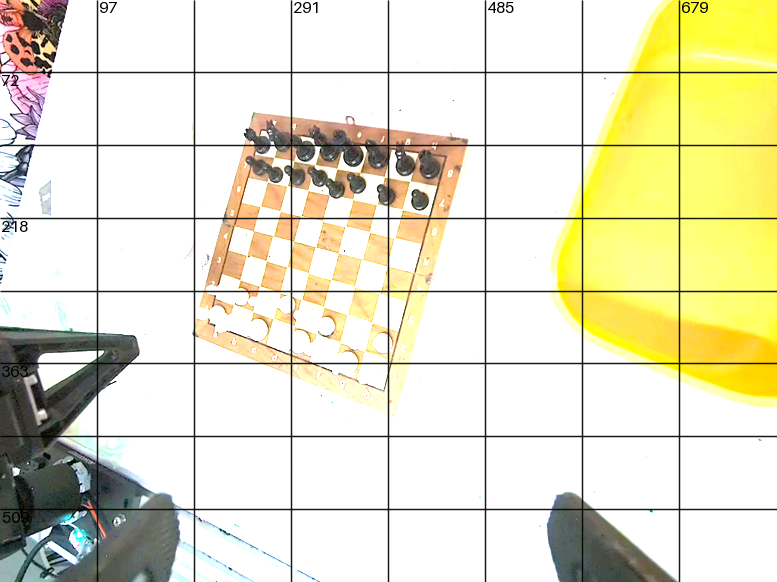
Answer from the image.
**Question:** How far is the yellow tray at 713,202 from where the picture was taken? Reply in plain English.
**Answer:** Seen from the camera, the yellow tray at 713,202 lies at a depth of 0.283 meters.

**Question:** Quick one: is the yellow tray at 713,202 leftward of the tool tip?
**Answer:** no

